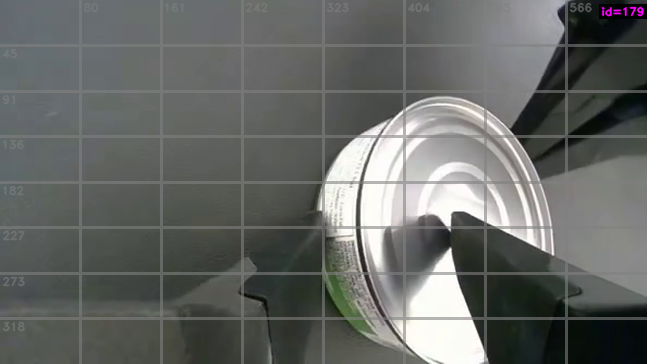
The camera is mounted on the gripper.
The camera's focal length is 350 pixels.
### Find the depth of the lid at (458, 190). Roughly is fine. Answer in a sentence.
The depth is 0.11 m.

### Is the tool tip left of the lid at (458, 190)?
Yep.

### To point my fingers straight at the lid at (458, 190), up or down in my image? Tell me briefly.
Up, in the camera frame.

